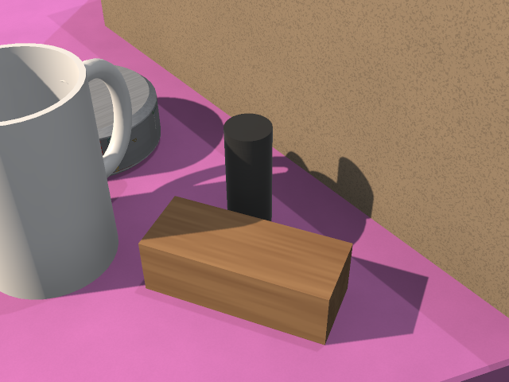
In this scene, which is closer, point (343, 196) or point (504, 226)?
point (504, 226)

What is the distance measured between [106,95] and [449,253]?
0.220 meters

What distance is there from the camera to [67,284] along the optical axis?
327mm

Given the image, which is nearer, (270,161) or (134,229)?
(270,161)

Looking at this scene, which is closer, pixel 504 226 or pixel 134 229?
pixel 504 226

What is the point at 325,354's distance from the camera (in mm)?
302

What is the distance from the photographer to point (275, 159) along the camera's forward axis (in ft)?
1.358

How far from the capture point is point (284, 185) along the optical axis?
0.395 metres

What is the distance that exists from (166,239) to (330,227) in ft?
0.320

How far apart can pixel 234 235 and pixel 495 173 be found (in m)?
0.121

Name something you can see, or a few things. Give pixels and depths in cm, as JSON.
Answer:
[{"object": "mug", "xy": [56, 170], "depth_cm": 28.8}]

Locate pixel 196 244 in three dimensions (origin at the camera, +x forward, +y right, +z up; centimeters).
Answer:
(31.3, -2.7, -2.5)

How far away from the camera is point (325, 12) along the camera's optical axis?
1.089 feet

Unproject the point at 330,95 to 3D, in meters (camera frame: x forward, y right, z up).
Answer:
(0.356, 0.040, 0.051)

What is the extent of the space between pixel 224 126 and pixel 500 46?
13.4cm

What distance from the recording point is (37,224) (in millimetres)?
299

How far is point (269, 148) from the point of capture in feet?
1.088

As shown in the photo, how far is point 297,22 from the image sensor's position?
35.3cm
